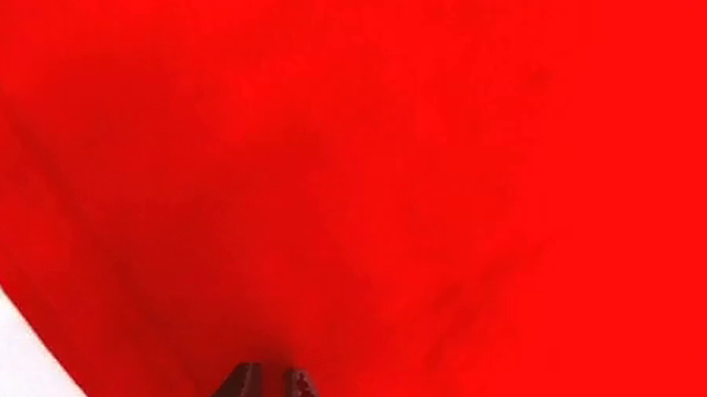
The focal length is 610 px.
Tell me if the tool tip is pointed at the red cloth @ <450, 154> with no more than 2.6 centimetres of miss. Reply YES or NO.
NO.

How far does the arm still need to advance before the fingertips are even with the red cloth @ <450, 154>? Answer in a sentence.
The forward offset of the red cloth @ <450, 154> from the gripper's fingertips along the approach axis is 1.3 inches.

